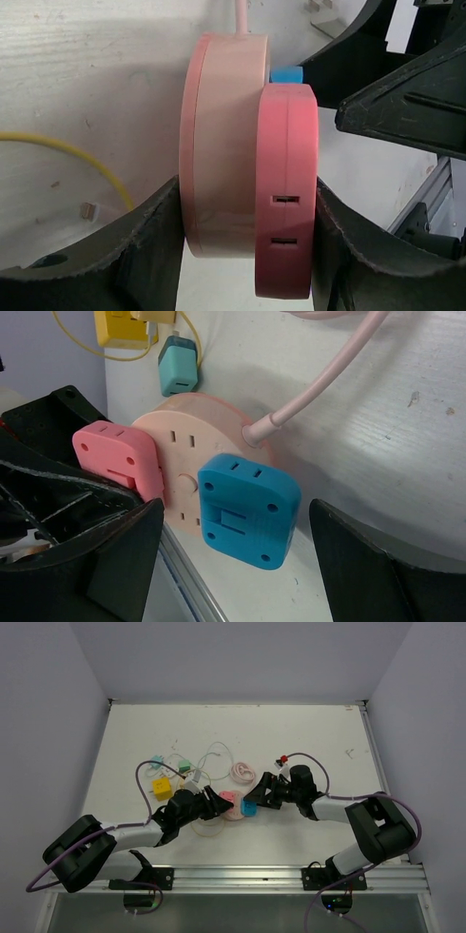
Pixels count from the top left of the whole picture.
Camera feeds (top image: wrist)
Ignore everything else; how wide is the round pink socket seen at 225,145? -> 4.5 cm.
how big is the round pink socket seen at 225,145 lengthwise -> 8.4 cm.
